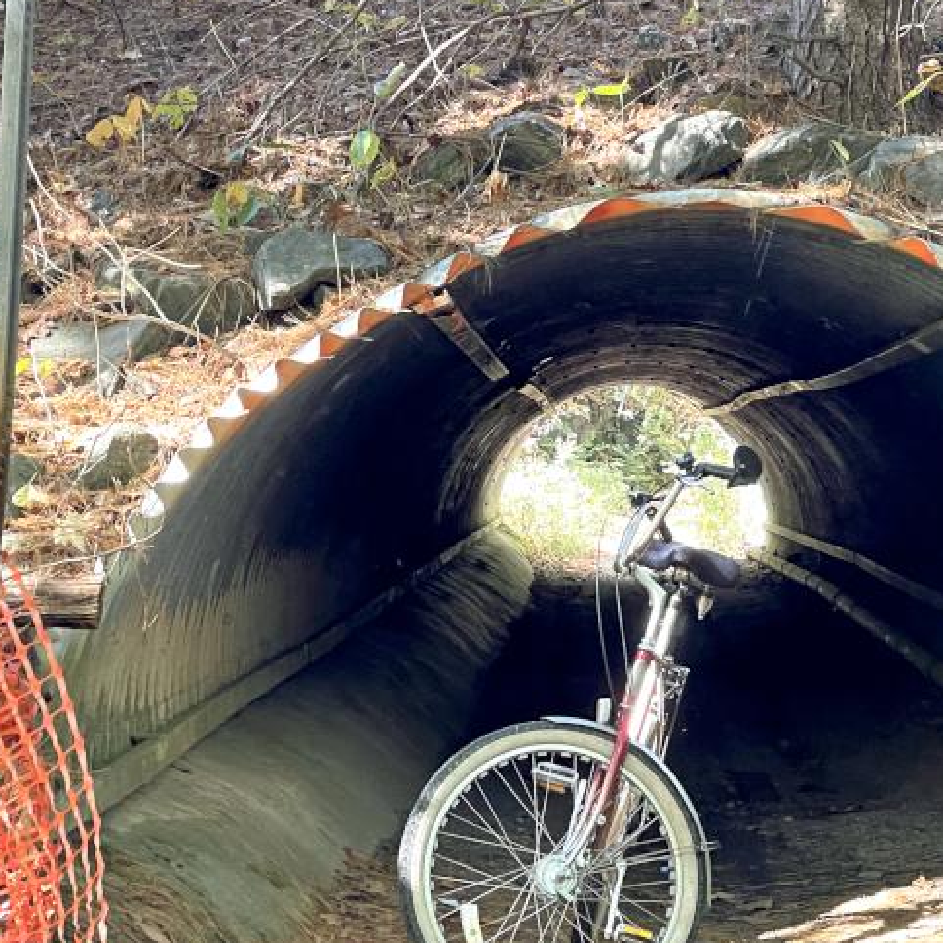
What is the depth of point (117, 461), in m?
6.21
